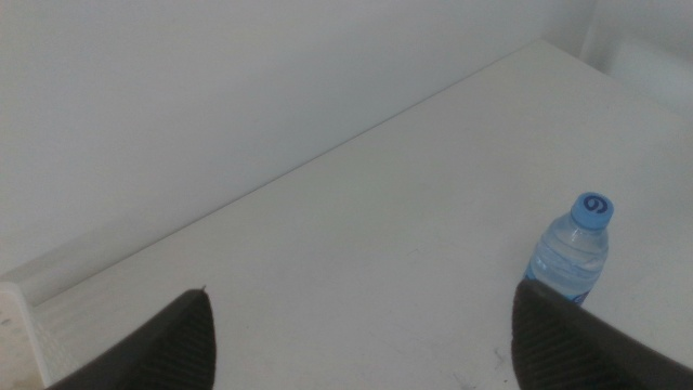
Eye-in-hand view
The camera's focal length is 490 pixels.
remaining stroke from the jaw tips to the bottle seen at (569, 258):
29.9 cm
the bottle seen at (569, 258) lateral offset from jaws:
Right 20.2 cm
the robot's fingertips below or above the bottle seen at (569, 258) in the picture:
Below
